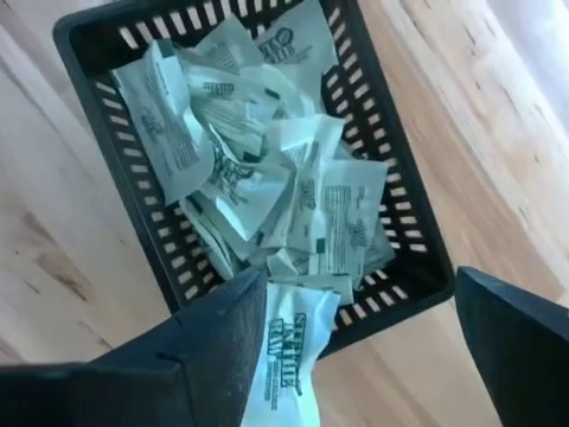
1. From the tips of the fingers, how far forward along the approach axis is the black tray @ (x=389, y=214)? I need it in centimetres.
7.6
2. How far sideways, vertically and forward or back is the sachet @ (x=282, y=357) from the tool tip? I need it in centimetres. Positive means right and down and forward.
[-3.0, 5.1, 2.7]
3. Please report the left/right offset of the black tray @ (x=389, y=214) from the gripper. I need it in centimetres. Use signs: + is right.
1.7
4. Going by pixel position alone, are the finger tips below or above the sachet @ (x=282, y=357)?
above
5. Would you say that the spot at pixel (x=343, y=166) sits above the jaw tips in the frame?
yes
